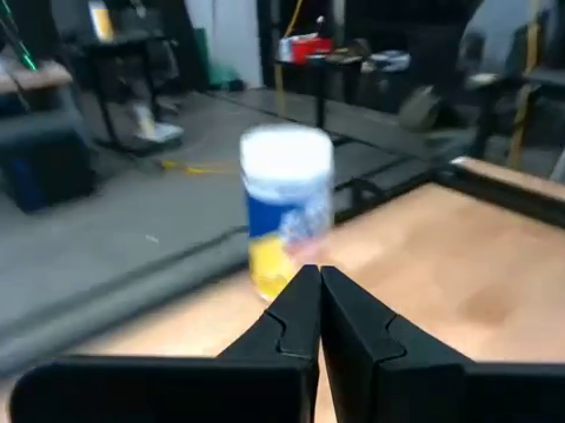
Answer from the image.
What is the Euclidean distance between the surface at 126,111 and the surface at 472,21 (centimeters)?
A string stretched from the surface at 126,111 to the surface at 472,21 would measure 339 cm.

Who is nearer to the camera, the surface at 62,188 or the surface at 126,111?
Of the surface at 62,188 and the surface at 126,111, the one in front from the camera's view is the surface at 62,188.

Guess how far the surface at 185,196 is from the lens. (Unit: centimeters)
The distance from the camera to the surface at 185,196 is 279 cm.

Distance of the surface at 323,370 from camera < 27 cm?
No

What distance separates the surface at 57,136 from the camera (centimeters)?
From where the picture was taken, the surface at 57,136 is about 261 cm away.

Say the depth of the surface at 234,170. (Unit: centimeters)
The depth at the surface at 234,170 is 318 cm.

